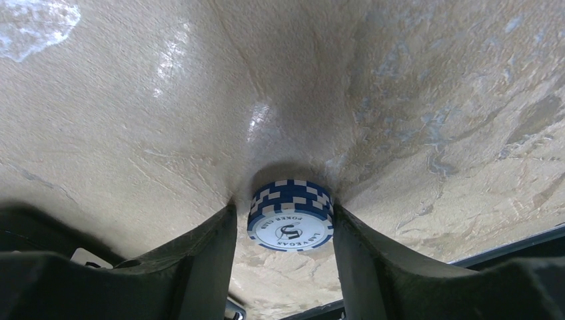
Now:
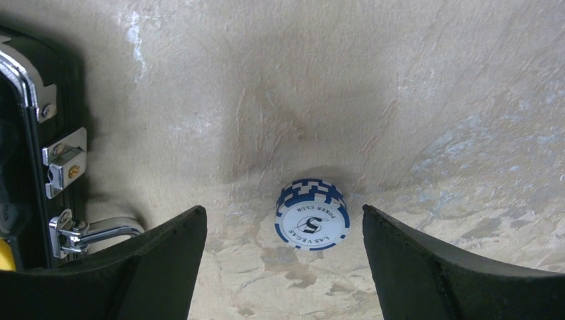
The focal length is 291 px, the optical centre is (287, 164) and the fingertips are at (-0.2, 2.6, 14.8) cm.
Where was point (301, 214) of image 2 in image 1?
[269, 229]
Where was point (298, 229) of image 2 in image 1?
[282, 239]
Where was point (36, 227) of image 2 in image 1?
out of view
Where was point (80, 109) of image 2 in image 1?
[72, 233]
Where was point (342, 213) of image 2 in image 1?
[303, 212]
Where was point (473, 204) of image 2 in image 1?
[486, 103]
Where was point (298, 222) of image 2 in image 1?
[275, 235]
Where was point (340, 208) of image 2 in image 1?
[296, 210]
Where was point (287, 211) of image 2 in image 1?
[255, 232]
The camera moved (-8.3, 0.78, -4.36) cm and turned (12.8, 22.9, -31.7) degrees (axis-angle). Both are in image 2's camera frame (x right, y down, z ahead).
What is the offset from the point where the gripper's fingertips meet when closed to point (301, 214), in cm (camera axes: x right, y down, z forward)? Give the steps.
In image 1: (269, 229)
Lens distortion: small
Corrected for the turn = (269, 229) rotated by (-12.8, -22.9, 31.7) degrees = (80, 254)
Shift in x = 80 - 301 = -221 px
Pixels from centre = 80 - 287 = -207 px
Depth = (focal length × move right - pixels from centre × move ahead) / shift = (291 × (-8.3) - (-207) × (-4.36)) / (-221) = (-2415.3 - 902.52) / (-221) = -3317.82 / (-221) = 15.0 cm
Right of the camera = (x - centre x) × depth / focal length = (301 - 287) × 15.0 / 291 = 0.7 cm
Down from the camera = (y - centre y) × depth / focal length = (214 - 164) × 15.0 / 291 = 2.6 cm
Offset = (right, down, depth) - fingertips = (0.7, 2.6, 15.0) - (-0.2, 2.6, 14.8) = (0.9, 0.0, 0.2) cm
Is that point where the fingertips would close? yes
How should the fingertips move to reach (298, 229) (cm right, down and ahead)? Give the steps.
In image 1: (282, 239)
Lens distortion: small
Corrected for the turn = (282, 239) rotated by (-12.8, -22.9, 31.7) degrees = (87, 272)
Shift in x = 87 - 298 = -211 px
Pixels from centre = 87 - 287 = -200 px
Depth = (focal length × move right - pixels from centre × move ahead) / shift = (291 × (-8.3) - (-200) × (-4.36)) / (-211) = (-2415.3 - 872) / (-211) = -3287.3 / (-211) = 15.6 cm
Right of the camera = (x - centre x) × depth / focal length = (298 - 287) × 15.6 / 291 = 0.6 cm
Down from the camera = (y - centre y) × depth / focal length = (229 - 164) × 15.6 / 291 = 3.5 cm
Offset = (right, down, depth) - fingertips = (0.6, 3.5, 15.6) - (-0.2, 2.6, 14.8) = (0.8, 0.9, 0.8) cm
Is that point where the fingertips would close? maybe
